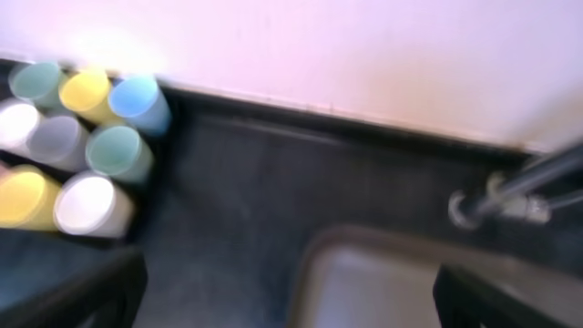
Give me the fingertip distance to the chrome tap at pixel 506,197.
Answer: 35.3 centimetres
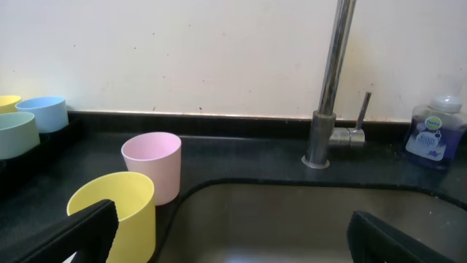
Give me the fingertip distance to the pink cup at pixel 152,165.
Answer: 21.8 centimetres
